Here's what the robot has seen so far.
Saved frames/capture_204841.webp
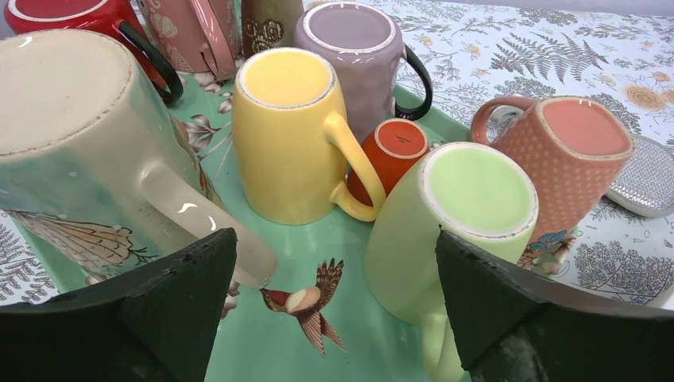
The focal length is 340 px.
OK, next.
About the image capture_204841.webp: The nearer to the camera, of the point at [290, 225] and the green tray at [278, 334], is the green tray at [278, 334].
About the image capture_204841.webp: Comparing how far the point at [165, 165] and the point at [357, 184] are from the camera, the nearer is the point at [165, 165].
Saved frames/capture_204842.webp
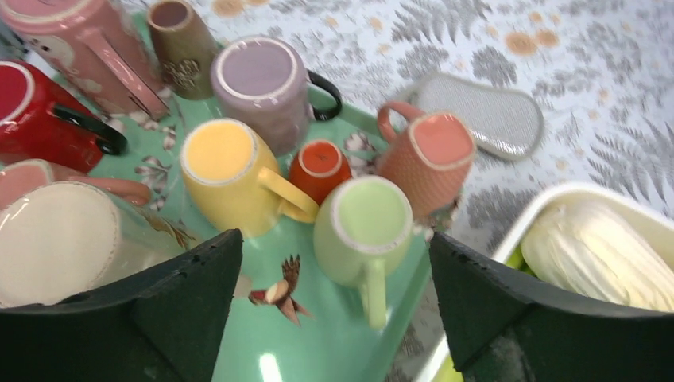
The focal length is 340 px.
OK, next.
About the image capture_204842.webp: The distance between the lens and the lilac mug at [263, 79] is 29.5 centimetres.
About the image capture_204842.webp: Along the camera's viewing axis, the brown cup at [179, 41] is 31.8 centimetres out.
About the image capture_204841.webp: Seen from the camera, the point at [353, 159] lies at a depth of 20.3 centimetres.
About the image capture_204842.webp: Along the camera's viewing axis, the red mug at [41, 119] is 28.1 centimetres out.
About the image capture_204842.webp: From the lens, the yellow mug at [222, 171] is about 24.4 centimetres away.
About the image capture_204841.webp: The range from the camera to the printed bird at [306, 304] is 22.6 centimetres.
